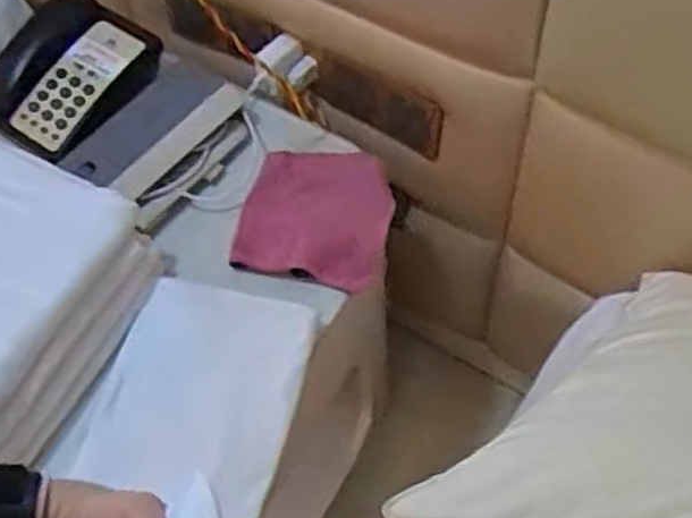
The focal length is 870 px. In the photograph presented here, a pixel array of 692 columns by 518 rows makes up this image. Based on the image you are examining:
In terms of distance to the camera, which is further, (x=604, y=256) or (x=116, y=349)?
(x=604, y=256)

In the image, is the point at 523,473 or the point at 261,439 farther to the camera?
the point at 261,439

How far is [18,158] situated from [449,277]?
62.2cm

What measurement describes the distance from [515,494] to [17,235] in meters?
0.55

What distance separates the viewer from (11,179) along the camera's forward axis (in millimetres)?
922

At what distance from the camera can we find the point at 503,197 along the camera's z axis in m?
1.15

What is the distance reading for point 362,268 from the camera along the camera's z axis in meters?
0.96

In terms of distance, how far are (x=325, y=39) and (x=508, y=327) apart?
0.50m

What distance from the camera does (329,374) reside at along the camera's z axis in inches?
49.76

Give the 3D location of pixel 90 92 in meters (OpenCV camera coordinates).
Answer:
(-0.307, -0.198, 1.068)

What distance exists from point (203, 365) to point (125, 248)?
0.470 feet

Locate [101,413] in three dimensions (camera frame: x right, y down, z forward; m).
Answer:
(-0.254, 0.160, 0.895)

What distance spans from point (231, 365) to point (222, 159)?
0.882 feet

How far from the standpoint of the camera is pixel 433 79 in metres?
1.05

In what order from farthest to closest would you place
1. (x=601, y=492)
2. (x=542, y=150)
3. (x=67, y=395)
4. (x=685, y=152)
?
(x=542, y=150) > (x=685, y=152) > (x=67, y=395) > (x=601, y=492)

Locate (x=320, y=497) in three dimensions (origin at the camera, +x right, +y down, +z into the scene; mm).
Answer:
(-39, 363, 1303)

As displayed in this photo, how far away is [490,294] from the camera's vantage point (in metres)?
1.27

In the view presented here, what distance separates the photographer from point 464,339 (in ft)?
4.39

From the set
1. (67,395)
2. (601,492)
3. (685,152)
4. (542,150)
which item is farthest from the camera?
(542,150)

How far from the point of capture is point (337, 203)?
1.01 m

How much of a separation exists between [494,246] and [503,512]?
531 mm

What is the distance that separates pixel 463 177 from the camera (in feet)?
3.78

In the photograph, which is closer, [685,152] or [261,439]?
[261,439]
